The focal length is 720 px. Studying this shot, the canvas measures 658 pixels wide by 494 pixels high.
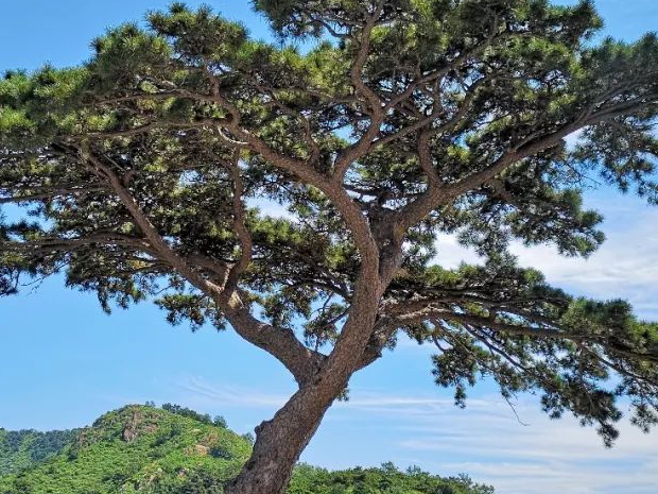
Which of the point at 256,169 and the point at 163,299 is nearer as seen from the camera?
the point at 256,169

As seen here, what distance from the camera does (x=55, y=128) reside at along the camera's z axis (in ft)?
27.5

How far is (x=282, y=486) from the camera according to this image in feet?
33.4

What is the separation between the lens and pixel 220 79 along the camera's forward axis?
9.16 m

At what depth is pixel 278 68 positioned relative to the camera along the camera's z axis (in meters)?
9.06

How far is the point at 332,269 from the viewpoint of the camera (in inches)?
510

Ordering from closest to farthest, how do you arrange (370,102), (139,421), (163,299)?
(370,102) < (163,299) < (139,421)

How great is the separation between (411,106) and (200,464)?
27.7m

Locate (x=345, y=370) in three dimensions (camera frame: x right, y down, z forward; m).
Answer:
(0.23, 1.82, 10.59)

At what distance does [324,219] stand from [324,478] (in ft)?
68.8

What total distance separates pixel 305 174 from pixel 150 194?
2881 mm

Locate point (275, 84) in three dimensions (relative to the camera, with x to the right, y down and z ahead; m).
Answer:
(-0.70, -2.06, 9.32)

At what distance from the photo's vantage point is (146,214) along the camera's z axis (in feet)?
38.9

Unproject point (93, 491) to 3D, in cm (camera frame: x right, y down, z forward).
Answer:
(-1110, 1150, 3266)

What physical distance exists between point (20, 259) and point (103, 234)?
1447 mm

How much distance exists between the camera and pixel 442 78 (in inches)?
388

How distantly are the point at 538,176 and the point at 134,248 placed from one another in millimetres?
6761

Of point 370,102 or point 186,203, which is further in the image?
point 186,203

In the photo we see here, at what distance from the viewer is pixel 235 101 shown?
9627mm

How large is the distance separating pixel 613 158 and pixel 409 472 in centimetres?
2354

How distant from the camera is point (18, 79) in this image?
884 cm

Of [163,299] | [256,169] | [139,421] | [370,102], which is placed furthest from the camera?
[139,421]

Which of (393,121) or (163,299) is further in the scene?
(163,299)
